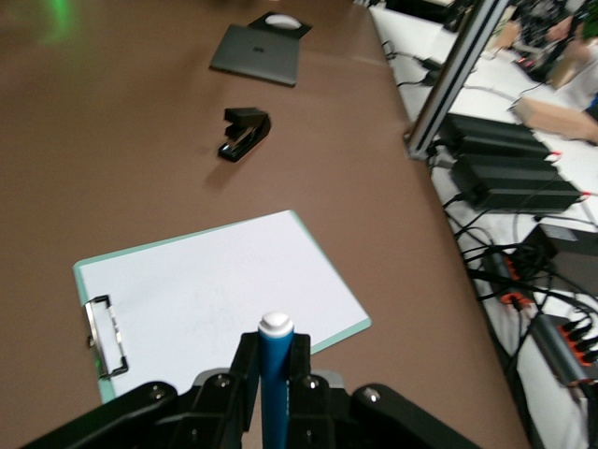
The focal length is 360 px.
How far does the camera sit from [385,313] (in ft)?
1.592

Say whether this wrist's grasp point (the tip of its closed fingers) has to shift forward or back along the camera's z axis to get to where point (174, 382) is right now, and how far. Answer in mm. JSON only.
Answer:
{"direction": "forward", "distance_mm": 201}

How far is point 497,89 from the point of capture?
125.8 cm

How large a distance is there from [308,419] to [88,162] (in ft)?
1.929

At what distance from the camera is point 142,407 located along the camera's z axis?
0.104 metres

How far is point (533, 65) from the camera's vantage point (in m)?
1.551

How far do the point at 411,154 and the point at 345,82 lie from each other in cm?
32.8

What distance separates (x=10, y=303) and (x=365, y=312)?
41.0 centimetres

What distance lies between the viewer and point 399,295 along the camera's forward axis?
51.3cm

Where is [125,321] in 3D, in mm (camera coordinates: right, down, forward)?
(-193, 105, 395)

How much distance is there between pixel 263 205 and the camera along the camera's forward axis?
0.578 metres

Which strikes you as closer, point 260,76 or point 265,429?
point 265,429

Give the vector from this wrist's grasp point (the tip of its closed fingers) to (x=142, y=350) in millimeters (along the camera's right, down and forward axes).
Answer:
(-157, 71, 215)

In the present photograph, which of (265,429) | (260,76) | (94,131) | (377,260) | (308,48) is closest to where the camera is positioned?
(265,429)

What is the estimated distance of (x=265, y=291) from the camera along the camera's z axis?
46.5cm

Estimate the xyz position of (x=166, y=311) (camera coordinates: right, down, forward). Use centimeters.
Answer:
(-15.5, 9.8, 41.5)

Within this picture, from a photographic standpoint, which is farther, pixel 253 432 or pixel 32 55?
pixel 32 55

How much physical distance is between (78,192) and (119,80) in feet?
1.122

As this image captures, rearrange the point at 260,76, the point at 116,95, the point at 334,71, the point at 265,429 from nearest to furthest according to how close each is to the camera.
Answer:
the point at 265,429
the point at 116,95
the point at 260,76
the point at 334,71

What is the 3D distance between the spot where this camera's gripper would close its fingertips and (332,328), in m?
0.297

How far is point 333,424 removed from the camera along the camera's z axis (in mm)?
93

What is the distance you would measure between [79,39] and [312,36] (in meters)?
0.690

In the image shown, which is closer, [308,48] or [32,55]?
[32,55]

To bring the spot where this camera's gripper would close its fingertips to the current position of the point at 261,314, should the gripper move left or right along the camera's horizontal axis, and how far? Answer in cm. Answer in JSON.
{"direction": "left", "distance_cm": 3.8}

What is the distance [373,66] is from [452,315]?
0.867 metres

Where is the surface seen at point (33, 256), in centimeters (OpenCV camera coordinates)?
(-32.0, 3.6, 42.7)

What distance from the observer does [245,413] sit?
127mm
